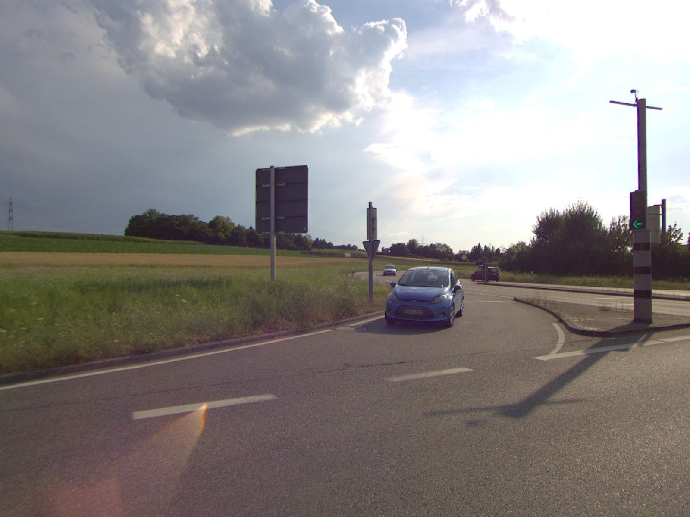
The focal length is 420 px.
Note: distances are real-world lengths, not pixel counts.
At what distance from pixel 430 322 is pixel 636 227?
604 cm

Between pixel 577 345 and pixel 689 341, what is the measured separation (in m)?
2.75

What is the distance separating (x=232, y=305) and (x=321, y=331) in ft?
9.48

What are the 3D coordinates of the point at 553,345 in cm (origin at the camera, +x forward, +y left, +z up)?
(775, -387, -156)

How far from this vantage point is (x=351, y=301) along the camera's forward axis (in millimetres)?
13797

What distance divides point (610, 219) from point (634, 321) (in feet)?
151

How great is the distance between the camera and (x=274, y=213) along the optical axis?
16612 mm

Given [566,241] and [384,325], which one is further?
[566,241]

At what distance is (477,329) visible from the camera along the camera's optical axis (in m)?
9.65

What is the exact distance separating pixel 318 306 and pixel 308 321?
103 centimetres

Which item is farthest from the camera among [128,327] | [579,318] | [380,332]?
[579,318]

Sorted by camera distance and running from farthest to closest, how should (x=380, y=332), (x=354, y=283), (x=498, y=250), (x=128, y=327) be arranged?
(x=498, y=250)
(x=354, y=283)
(x=380, y=332)
(x=128, y=327)

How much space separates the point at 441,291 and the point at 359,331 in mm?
2802

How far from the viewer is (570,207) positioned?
5269cm

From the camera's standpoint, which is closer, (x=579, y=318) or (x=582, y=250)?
(x=579, y=318)

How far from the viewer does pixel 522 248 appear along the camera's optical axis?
6182cm

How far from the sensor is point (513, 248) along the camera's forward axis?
62451mm

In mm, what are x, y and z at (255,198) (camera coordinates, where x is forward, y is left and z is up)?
(16959, 3520, 2276)

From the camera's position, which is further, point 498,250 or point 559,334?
point 498,250

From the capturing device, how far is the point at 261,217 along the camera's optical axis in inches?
664

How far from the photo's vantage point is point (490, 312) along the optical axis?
504 inches

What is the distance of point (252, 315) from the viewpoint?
902 centimetres

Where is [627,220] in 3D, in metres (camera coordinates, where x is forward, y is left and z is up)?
(12.24, -8.33, 1.08)
